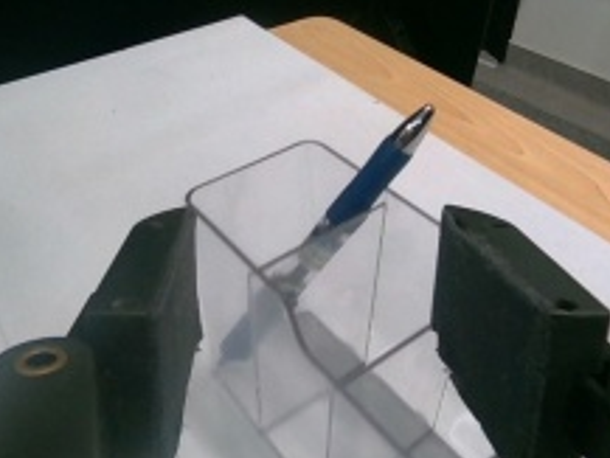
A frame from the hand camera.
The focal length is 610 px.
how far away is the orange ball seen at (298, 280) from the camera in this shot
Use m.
No orange ball in view.

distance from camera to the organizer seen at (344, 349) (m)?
0.285 m.

